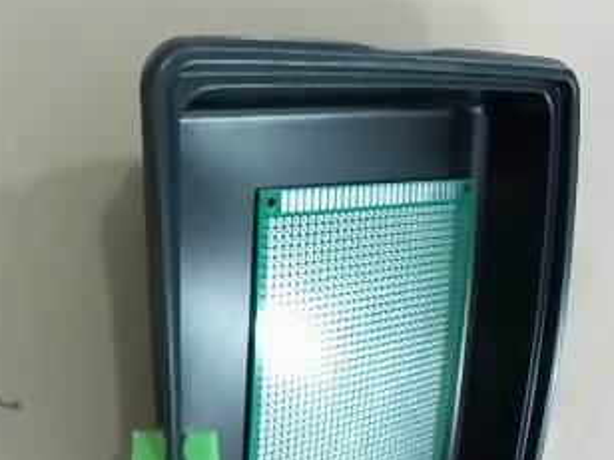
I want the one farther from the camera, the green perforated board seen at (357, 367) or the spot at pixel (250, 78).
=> the green perforated board seen at (357, 367)
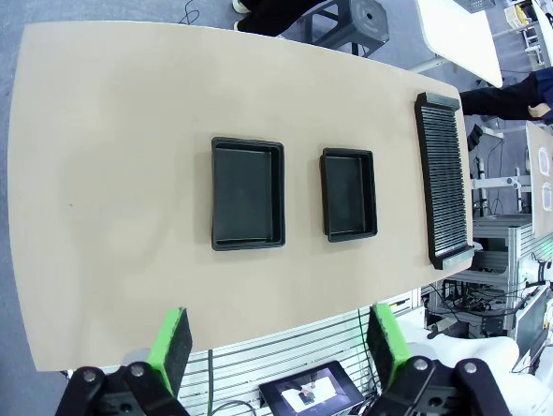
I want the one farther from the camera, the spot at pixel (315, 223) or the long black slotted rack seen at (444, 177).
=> the long black slotted rack seen at (444, 177)
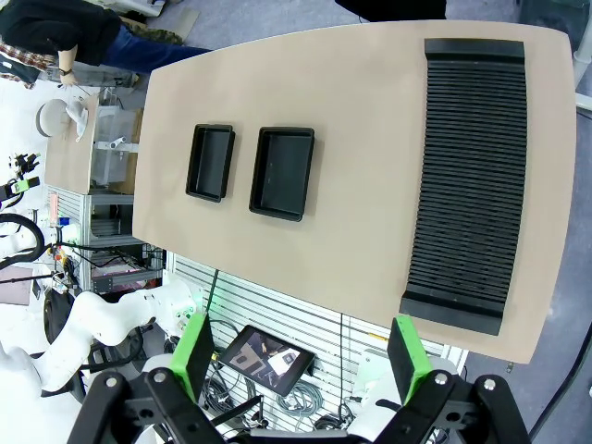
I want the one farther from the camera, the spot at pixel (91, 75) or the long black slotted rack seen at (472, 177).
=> the spot at pixel (91, 75)
